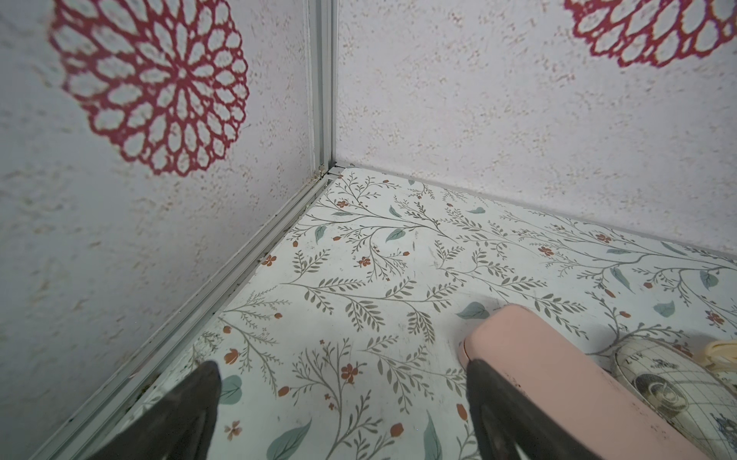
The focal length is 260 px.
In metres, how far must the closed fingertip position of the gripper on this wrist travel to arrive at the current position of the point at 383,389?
0.124

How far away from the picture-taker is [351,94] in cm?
43.6

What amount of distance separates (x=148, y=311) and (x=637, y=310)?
19.10 inches

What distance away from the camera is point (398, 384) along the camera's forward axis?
198 mm

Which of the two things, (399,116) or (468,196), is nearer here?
(468,196)

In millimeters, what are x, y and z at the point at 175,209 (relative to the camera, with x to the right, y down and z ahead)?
(-172, -18, 261)

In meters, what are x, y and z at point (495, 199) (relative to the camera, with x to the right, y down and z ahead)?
(0.243, -0.043, 0.420)

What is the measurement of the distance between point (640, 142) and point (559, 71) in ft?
0.442

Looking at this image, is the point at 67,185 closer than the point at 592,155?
Yes

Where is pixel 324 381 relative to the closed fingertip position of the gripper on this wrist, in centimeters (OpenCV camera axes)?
(-1.6, 6.0, 10.4)

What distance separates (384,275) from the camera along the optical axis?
0.905 feet

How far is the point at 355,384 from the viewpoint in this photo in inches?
7.79

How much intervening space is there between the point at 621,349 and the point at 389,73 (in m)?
0.398

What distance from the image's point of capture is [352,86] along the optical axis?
16.90 inches

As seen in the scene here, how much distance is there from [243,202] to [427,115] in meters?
0.304

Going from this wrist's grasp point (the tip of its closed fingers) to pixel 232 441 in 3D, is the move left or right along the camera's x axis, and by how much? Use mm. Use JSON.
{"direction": "left", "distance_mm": 74}

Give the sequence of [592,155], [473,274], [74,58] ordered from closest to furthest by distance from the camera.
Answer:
1. [74,58]
2. [473,274]
3. [592,155]

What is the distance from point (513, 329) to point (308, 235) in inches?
8.77

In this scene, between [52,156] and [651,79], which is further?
[651,79]

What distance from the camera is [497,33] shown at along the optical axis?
0.325 m

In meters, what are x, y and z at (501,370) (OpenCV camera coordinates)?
(0.108, 0.092, 0.178)

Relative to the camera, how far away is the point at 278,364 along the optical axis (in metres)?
0.207

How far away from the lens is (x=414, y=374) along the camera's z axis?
0.204 metres

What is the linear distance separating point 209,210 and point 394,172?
0.315 m

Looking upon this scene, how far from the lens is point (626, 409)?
16.1 cm

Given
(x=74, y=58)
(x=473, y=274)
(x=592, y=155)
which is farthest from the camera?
(x=592, y=155)

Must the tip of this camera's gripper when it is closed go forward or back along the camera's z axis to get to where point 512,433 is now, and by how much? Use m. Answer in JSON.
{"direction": "back", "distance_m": 0.019}
